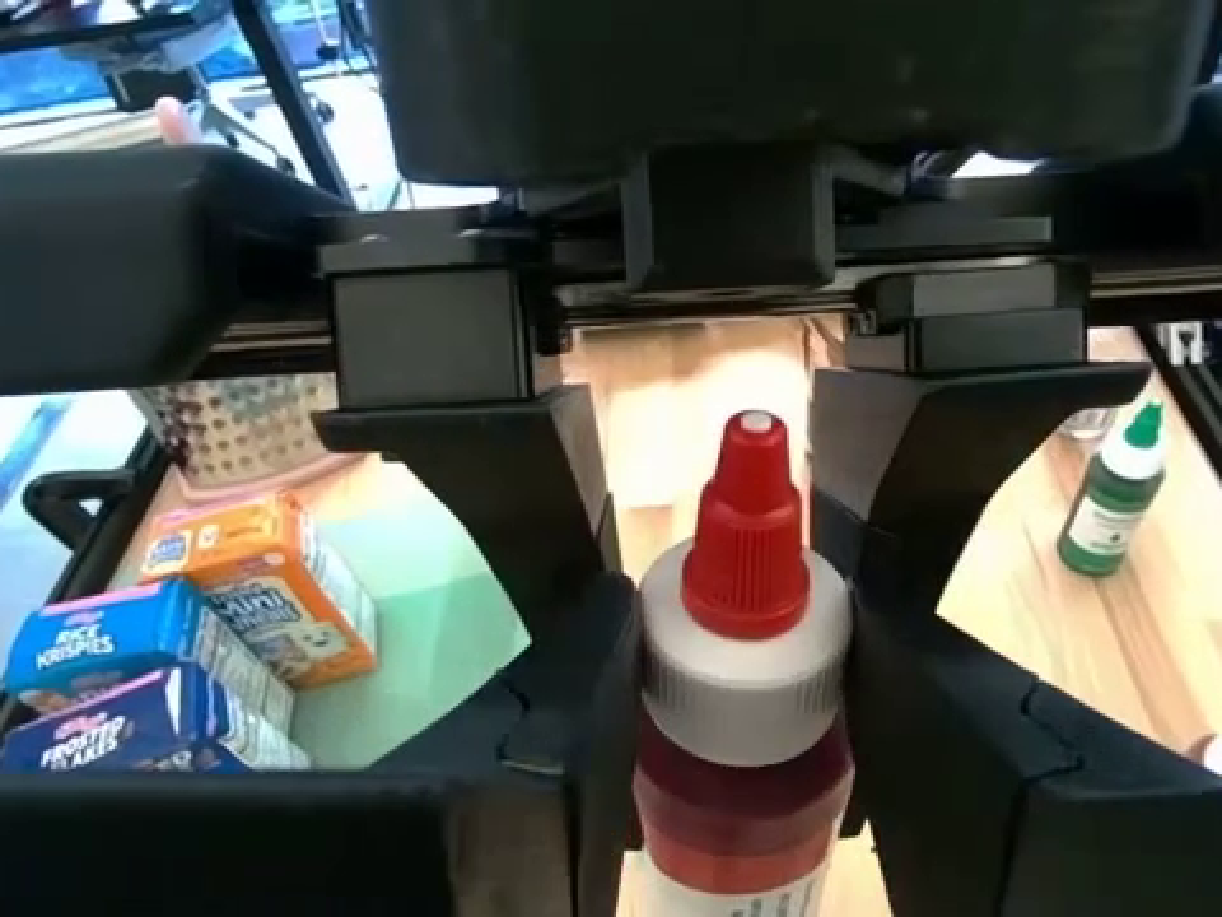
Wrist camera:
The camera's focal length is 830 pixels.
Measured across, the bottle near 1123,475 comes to 33mm.
